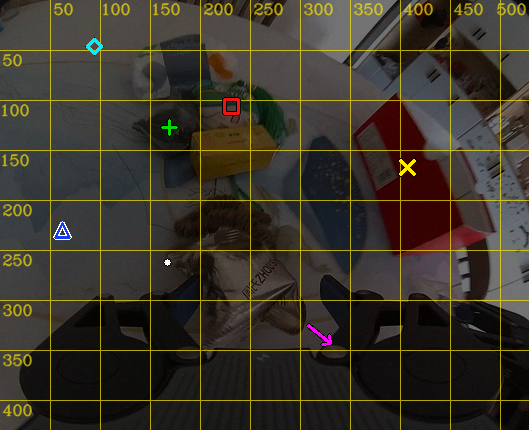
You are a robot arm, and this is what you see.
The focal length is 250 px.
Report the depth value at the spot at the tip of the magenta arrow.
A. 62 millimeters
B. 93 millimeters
A
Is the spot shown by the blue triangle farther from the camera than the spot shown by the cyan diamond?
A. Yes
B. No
B
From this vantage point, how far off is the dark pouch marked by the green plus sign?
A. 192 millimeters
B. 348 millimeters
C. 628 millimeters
A
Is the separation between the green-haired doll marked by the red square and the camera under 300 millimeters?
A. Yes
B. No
A
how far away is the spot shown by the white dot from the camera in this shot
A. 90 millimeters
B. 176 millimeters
B
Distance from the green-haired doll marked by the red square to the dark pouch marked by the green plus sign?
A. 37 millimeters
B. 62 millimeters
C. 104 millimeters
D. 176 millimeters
B
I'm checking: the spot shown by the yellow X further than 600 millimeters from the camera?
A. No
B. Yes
A
